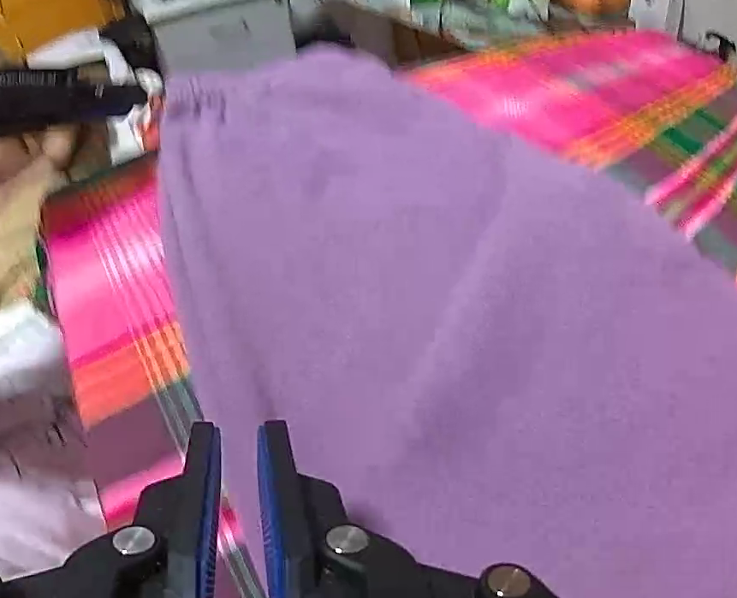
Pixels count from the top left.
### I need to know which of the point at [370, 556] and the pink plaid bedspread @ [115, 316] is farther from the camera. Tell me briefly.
The pink plaid bedspread @ [115, 316], it's more distant.

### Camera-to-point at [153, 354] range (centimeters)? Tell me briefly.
Somewhere near 20.2 cm.

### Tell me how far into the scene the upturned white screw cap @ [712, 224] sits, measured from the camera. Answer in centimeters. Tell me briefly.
I can't spot any upturned white screw cap.

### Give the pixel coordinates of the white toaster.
I don't see a white toaster.

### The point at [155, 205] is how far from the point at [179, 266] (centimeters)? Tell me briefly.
Roughly 6.9 cm in a straight line.

